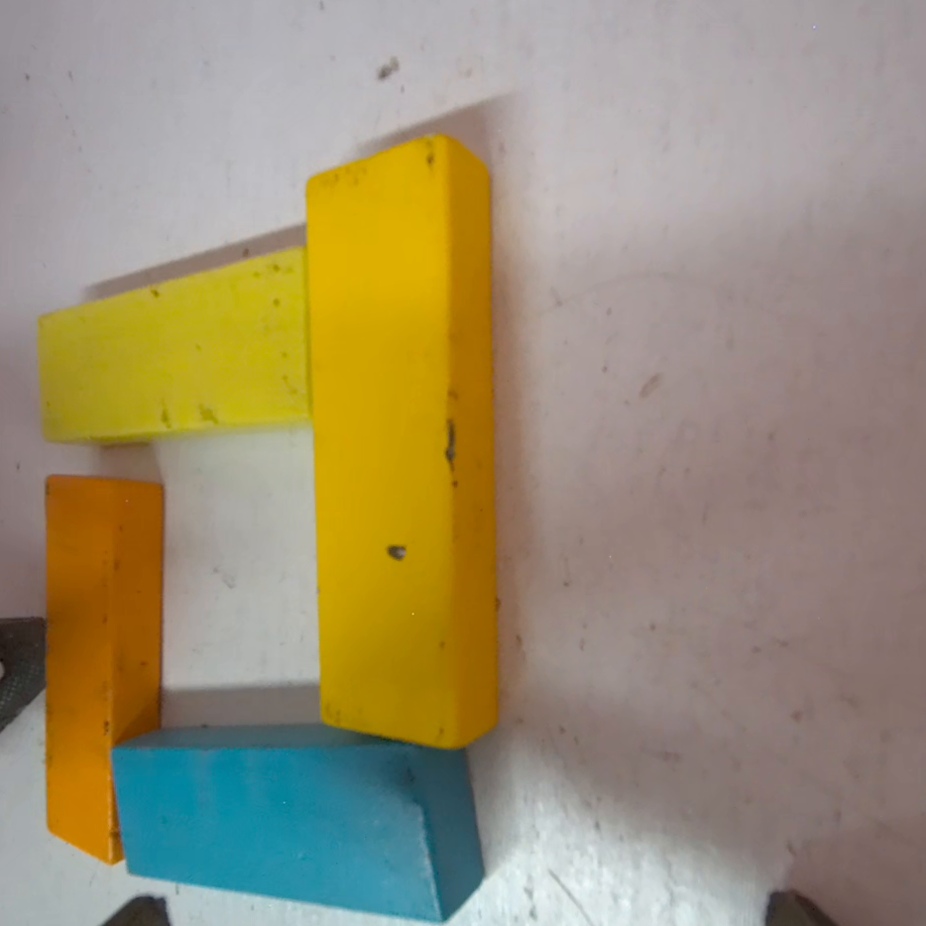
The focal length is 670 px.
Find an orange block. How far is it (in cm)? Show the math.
Location: (105, 515)
Edge pixels: (104, 479), (104, 861)
Size in the image = 861 - 479 = 382 px
True size ≈ 8.6 cm
Distance = focal length * true size / size in the image = 670 * 8.6 / 382 = 15.1 cm
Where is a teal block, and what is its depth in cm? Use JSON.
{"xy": [303, 812], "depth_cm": 13.0}
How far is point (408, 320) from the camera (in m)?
0.11
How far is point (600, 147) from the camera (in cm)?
10.7
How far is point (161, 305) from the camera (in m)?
0.14
